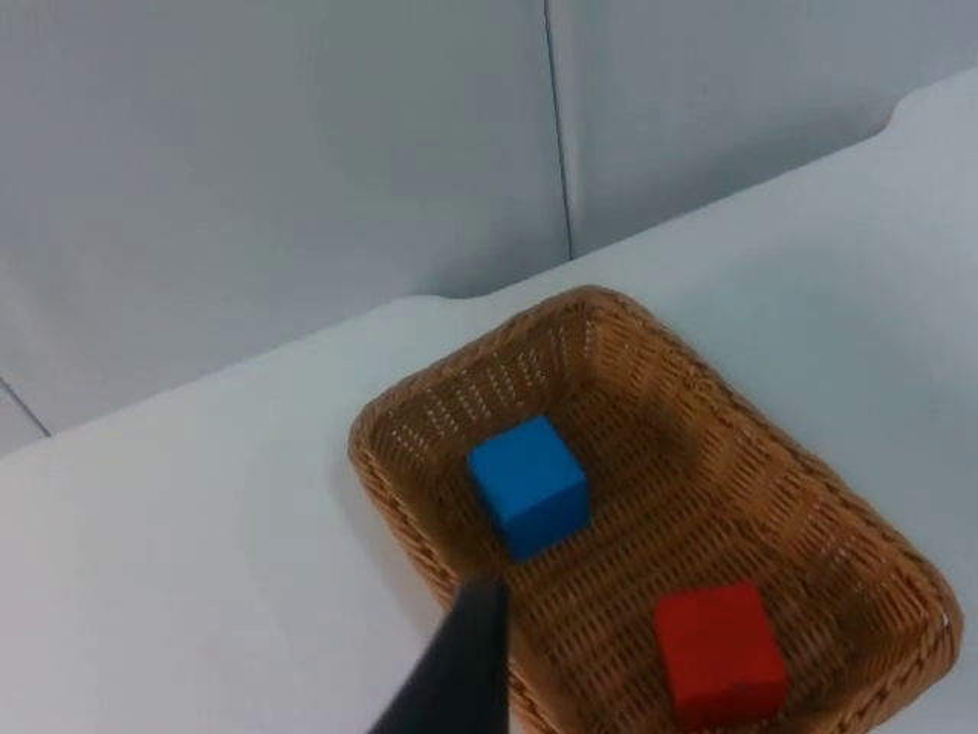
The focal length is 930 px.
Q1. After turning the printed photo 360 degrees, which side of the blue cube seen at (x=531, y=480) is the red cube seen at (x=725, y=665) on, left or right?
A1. Right

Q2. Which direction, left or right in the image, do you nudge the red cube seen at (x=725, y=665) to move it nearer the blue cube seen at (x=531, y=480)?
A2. Left

